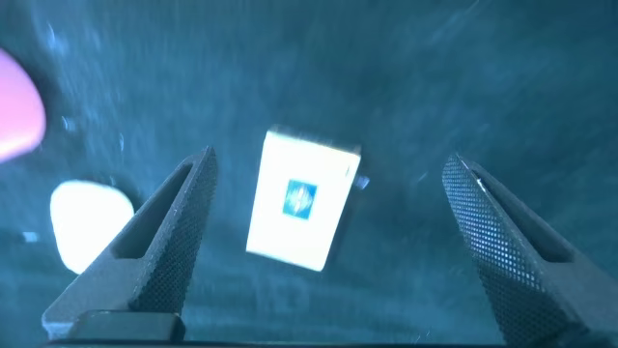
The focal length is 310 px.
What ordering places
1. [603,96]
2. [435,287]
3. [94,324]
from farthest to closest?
[435,287] → [603,96] → [94,324]

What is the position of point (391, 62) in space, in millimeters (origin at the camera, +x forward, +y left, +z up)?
(186, -51, 69)

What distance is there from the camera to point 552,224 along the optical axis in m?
0.210

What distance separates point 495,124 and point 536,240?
0.126 m

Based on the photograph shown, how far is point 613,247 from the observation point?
0.686 ft

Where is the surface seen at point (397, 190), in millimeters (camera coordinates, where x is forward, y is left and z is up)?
(223, -64, -10)

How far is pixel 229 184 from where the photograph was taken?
24.2 centimetres

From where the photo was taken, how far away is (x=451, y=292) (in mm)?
249

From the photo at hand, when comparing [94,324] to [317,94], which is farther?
[317,94]

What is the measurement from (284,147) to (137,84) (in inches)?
4.55

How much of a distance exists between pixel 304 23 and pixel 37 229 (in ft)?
1.012

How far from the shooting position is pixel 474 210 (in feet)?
0.341

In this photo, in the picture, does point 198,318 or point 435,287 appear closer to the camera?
point 435,287

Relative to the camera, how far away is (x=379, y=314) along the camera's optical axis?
272 mm

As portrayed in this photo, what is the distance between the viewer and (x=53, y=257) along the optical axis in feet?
1.007

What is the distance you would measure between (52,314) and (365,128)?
0.180 meters

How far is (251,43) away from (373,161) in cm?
11.0

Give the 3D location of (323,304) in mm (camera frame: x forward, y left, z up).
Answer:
(280, -15, -114)

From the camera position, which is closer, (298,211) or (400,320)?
(298,211)

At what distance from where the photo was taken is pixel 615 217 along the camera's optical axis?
201 mm

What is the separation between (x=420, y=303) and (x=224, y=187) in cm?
18.6

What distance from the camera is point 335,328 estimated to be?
28.9cm

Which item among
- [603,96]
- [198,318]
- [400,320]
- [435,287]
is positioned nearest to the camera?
[603,96]
